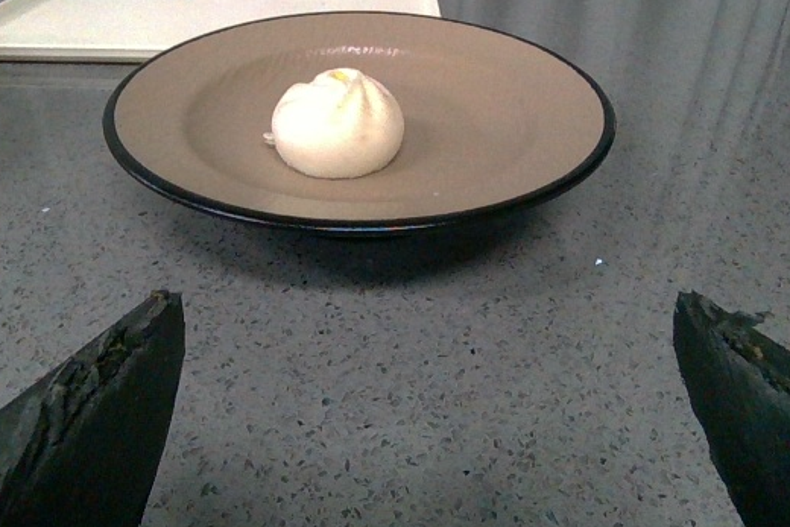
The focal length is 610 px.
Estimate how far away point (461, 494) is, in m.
0.167
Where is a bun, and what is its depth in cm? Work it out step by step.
Position in the image: (334, 125)
Endpoints: (283, 95), (393, 158)
Apparent size = sqrt((393 - 283)^2 + (158 - 95)^2) = 127 px
Actual size: about 5.5 cm
Distance = focal length * actual size / apparent size = 610 * 5.5 / 127 = 26.4 cm
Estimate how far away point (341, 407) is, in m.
0.190
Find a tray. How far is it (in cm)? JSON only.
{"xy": [183, 8], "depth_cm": 56.7}
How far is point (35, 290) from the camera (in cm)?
23.6
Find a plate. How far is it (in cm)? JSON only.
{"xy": [520, 131], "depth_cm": 28.3}
